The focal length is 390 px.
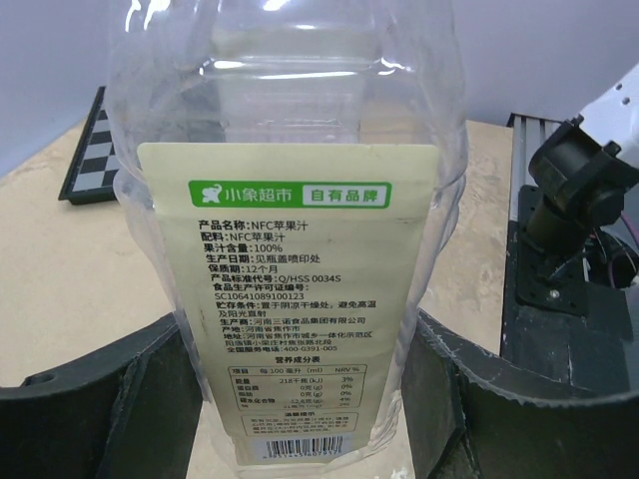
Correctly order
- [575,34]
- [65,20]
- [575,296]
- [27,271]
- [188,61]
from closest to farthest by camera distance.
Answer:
1. [188,61]
2. [575,296]
3. [27,271]
4. [575,34]
5. [65,20]

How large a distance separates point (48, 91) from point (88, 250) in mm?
347

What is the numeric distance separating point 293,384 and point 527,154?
2.004 feet

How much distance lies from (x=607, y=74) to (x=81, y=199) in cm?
77.3

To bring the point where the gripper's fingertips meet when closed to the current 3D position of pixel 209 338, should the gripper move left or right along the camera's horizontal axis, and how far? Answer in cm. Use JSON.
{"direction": "left", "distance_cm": 1.9}

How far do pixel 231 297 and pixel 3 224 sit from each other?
58.2 cm

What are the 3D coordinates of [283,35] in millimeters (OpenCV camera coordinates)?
(-8, -37, 69)

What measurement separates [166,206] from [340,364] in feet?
0.16

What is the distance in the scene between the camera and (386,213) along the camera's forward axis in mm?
71

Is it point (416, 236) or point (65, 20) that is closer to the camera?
point (416, 236)

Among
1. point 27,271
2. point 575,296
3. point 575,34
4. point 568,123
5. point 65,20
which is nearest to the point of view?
point 568,123

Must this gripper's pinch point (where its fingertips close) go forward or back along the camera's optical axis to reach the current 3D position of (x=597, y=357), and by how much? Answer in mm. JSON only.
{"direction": "forward", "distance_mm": 223}

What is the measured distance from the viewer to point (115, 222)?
50.2cm

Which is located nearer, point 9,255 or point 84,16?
point 9,255

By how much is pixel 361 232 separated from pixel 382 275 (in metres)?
0.01

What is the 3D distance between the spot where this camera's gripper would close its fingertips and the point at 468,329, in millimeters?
303

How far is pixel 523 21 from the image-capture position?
0.56 meters

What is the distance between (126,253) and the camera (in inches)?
18.39

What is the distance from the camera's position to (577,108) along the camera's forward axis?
62.1 centimetres

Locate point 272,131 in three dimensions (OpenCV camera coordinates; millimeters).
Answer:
(-10, -20, 70)

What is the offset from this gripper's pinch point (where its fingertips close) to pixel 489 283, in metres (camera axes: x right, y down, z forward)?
(0.193, 0.022, 0.290)

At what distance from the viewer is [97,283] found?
1.436ft

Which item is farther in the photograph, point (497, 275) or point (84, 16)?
point (84, 16)

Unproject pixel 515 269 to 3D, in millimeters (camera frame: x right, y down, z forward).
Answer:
(218, 31, 444)

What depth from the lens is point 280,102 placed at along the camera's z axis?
0.228ft

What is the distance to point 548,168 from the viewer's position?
1.265ft

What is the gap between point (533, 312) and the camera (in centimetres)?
40.7
